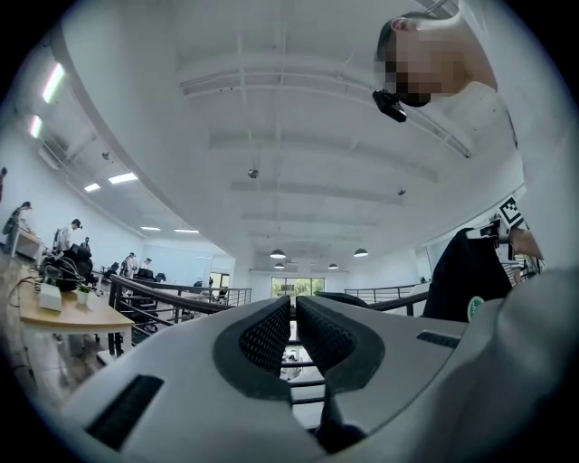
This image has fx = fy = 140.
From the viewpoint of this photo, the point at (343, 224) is 4929 millimeters away.
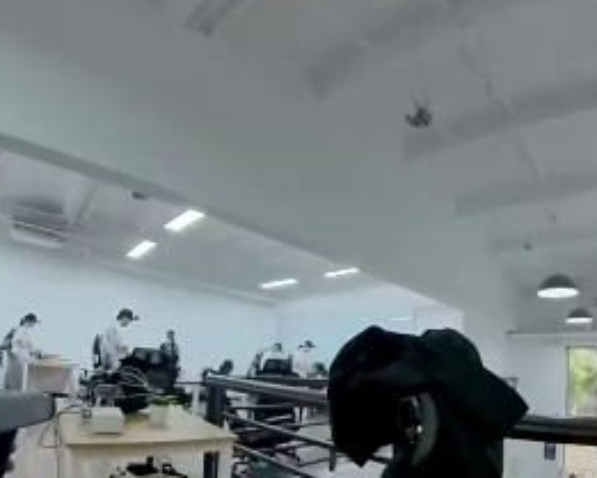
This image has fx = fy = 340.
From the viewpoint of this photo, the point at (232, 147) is 2656 millimeters away.
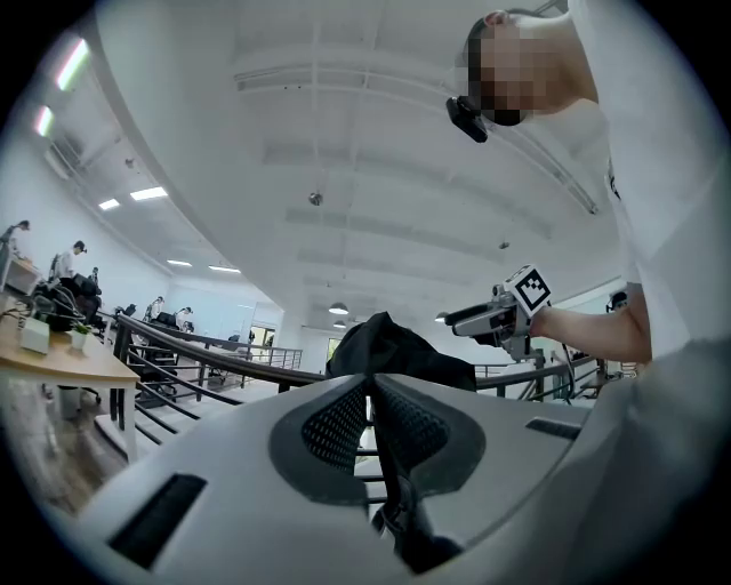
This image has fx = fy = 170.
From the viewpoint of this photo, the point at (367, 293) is 6245 millimeters away.
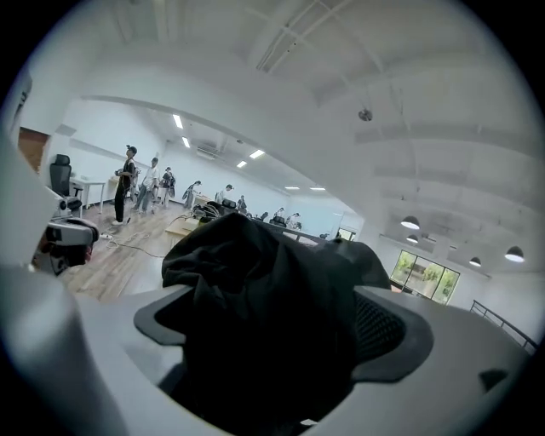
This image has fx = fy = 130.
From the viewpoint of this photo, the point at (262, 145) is 1829 millimeters away.
